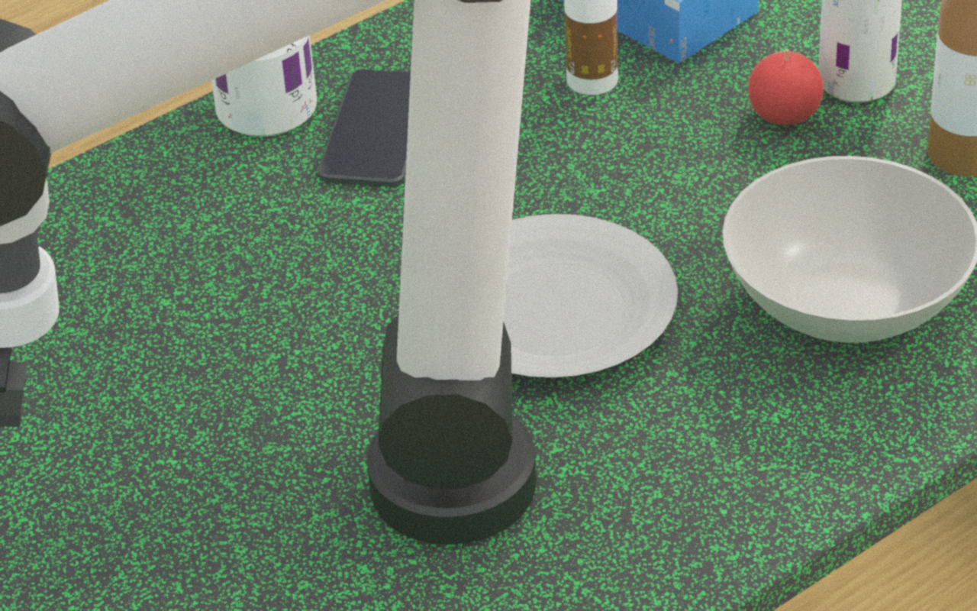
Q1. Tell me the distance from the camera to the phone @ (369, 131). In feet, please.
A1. 6.8 feet.

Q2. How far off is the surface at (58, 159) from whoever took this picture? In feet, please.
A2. The depth is 10.1 feet.

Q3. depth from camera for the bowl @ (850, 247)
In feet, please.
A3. Its depth is about 6.3 feet.

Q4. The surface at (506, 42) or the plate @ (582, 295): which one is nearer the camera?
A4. Looks like the surface at (506, 42).

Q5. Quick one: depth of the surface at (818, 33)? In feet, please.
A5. 7.0 feet, roughly.

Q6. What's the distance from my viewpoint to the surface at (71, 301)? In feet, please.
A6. Around 6.3 feet.

